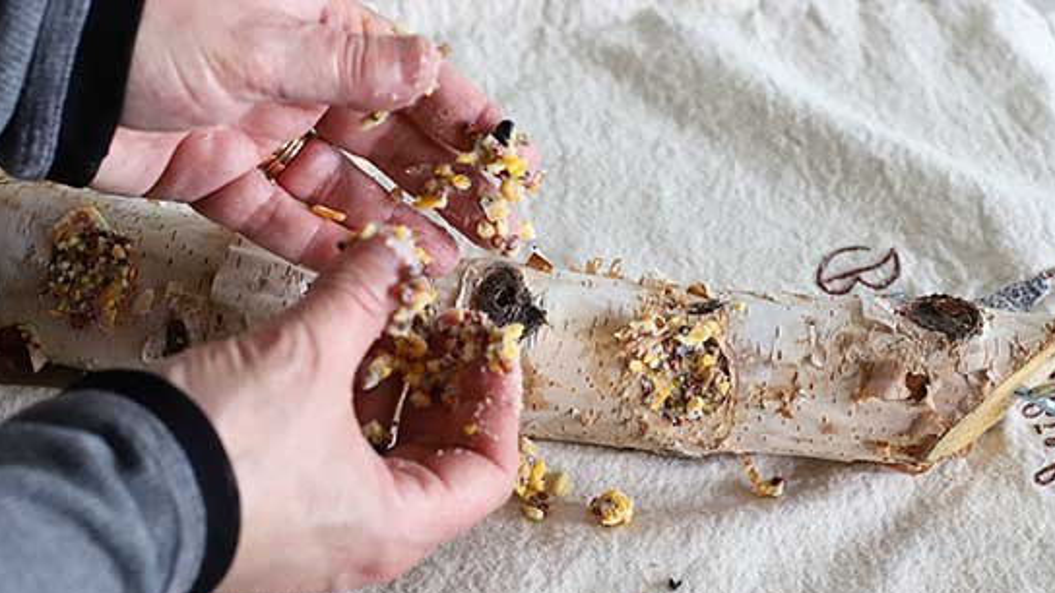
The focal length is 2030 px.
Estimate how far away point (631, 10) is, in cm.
92.1
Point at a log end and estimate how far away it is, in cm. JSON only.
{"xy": [1017, 380], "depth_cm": 72.6}
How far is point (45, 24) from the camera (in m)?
0.60
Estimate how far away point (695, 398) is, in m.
0.72
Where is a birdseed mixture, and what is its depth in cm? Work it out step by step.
Location: (677, 355)
Opposite edges: (670, 285), (683, 421)
Size in the image = √((683 - 670)² + (421 - 285)²) = 137 px
Actual size ≈ 4.8 cm
Depth = focal length × actual size / size in the image = 2030 × 4.8 / 137 = 71.1 cm
